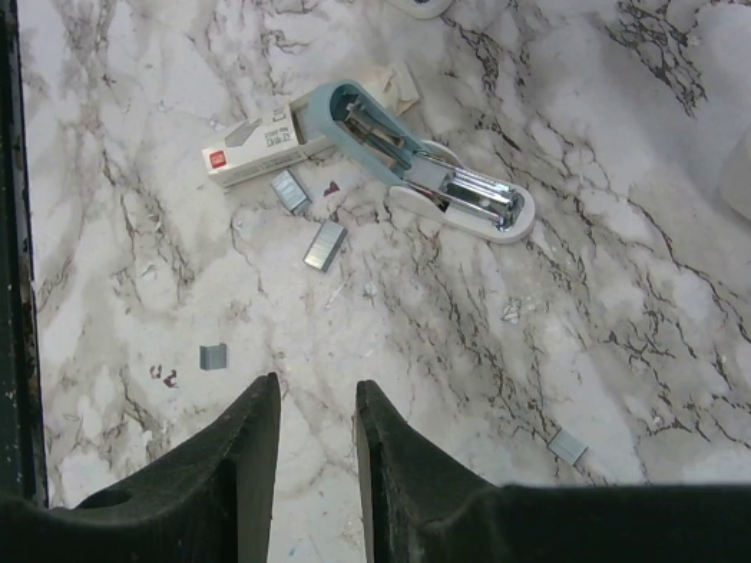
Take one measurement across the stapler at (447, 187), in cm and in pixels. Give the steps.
Real span ≈ 11.2 cm
Opposite edges: (309, 100), (523, 235)
Span in the image = √((523 - 309)² + (235 - 100)²) = 253 px
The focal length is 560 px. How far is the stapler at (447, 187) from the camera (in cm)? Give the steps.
Distance = focal length · real span / span in the image = 560 · 11.2 / 253 = 24.8 cm
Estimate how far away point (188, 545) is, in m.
0.064
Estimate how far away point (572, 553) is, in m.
0.032
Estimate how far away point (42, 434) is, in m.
0.338
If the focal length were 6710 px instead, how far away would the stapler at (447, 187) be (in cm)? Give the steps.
Distance = focal length · real span / span in the image = 6710 · 11.2 / 253 = 297.0 cm
